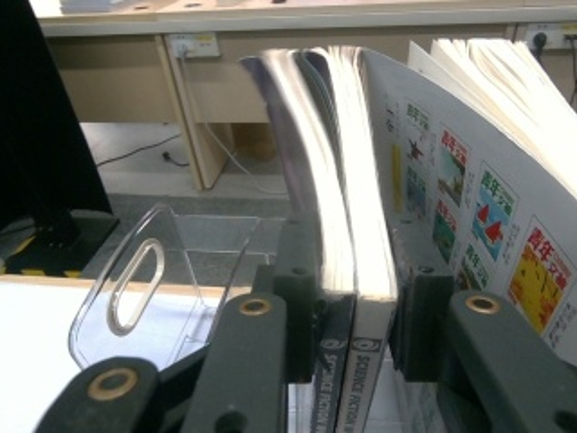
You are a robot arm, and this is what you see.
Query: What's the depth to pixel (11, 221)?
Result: about 60.4 in
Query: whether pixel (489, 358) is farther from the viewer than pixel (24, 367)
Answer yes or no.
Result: no
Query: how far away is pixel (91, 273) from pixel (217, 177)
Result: about 28.1 in
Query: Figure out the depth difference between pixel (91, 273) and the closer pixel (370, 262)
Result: about 52.5 in
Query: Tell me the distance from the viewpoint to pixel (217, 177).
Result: about 74.8 in
